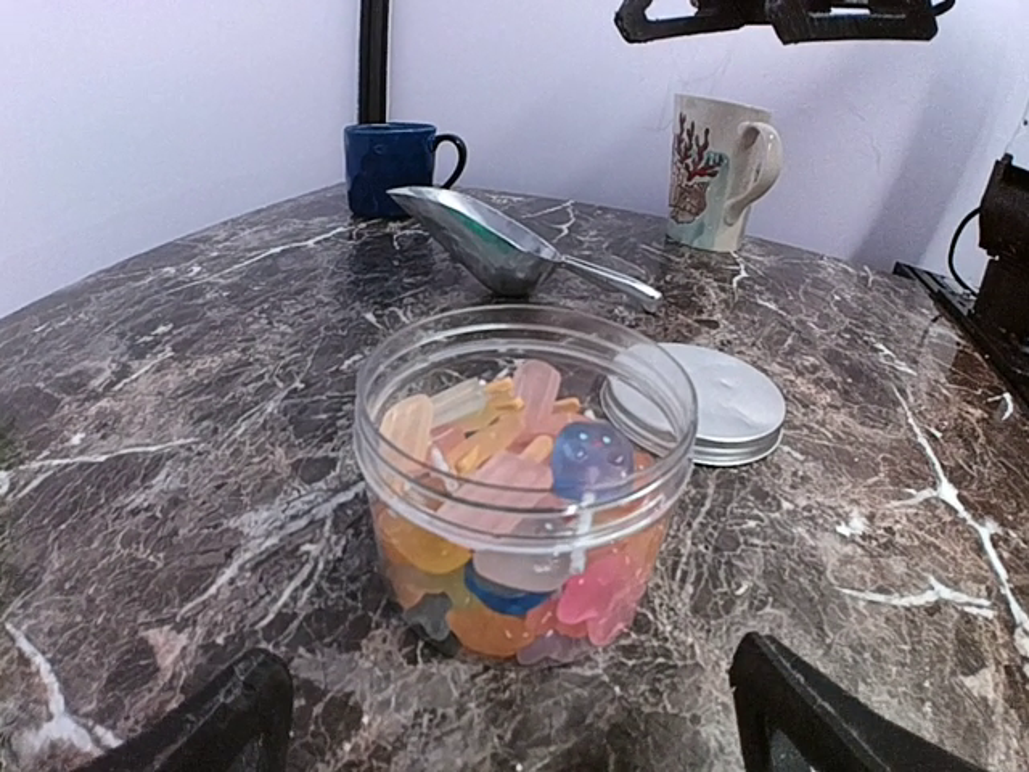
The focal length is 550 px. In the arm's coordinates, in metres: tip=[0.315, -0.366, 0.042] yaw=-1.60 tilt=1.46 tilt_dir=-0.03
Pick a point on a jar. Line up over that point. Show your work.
Jar: at (516, 570)
Going straight down, the gripper lands at: (507, 748)
Error right in the picture ≈ 0.000 m
Error up in the picture ≈ 0.023 m
Picture right, in the arm's axes = (cos(yaw), sin(yaw)) = (cos(-1.60), sin(-1.60)) = (-0.029, -1.000)
Picture up, in the arm's axes = (-sin(yaw), cos(yaw)) = (1.000, -0.029)
Move = error right * picture right + error up * picture up = 0.000 * (-0.029, -1.000) + 0.023 * (1.000, -0.029) = (0.023, -0.001) m
Goal = tip + move = (0.315, -0.366) + (0.023, -0.001) = (0.338, -0.367) m
Distance to move = sqrt(0.023^2 + (-0.001)^2) = 0.023 m
Already lined up (within 0.02 m)? 0.023 >= 0.02, so no
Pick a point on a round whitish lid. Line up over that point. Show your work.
Round whitish lid: at (742, 409)
Going straight down, the gripper lands at: (507, 748)
Error right in the picture ≈ 0.099 m
Error up in the picture ≈ 0.133 m
Picture right, in the arm's axes = (cos(yaw), sin(yaw)) = (cos(-1.60), sin(-1.60)) = (-0.029, -1.000)
Picture up, in the arm's axes = (-sin(yaw), cos(yaw)) = (1.000, -0.029)
Move = error right * picture right + error up * picture up = 0.099 * (-0.029, -1.000) + 0.133 * (1.000, -0.029) = (0.130, -0.103) m
Goal = tip + move = (0.315, -0.366) + (0.130, -0.103) = (0.445, -0.469) m
Distance to move = sqrt(0.130^2 + (-0.103)^2) = 0.166 m
Already lined up (within 0.02 m)? 0.166 >= 0.02, so no
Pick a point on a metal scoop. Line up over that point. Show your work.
Metal scoop: at (505, 256)
Going straight down, the gripper lands at: (507, 748)
Error right in the picture ≈ -0.001 m
Error up in the picture ≈ 0.253 m
Picture right, in the arm's axes = (cos(yaw), sin(yaw)) = (cos(-1.60), sin(-1.60)) = (-0.029, -1.000)
Picture up, in the arm's axes = (-sin(yaw), cos(yaw)) = (1.000, -0.029)
Move = error right * picture right + error up * picture up = -0.001 * (-0.029, -1.000) + 0.253 * (1.000, -0.029) = (0.253, -0.006) m
Goal = tip + move = (0.315, -0.366) + (0.253, -0.006) = (0.568, -0.372) m
Distance to move = sqrt(0.253^2 + (-0.006)^2) = 0.253 m
Already lined up (within 0.02 m)? 0.253 >= 0.02, so no
